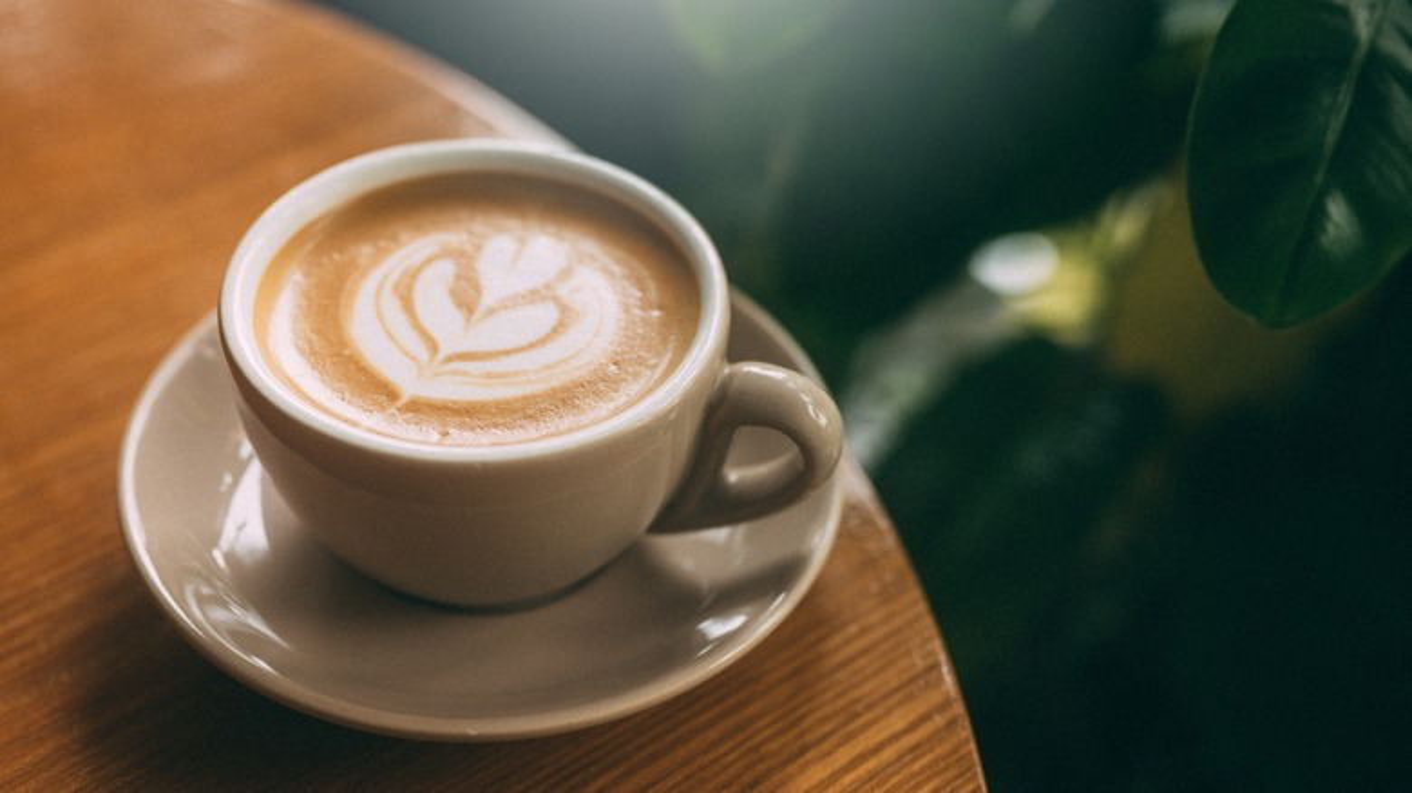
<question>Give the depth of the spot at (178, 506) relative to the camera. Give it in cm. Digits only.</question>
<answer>38.0</answer>
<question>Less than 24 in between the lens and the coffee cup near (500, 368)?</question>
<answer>Yes.</answer>
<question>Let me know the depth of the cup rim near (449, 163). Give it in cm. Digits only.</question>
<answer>41.0</answer>
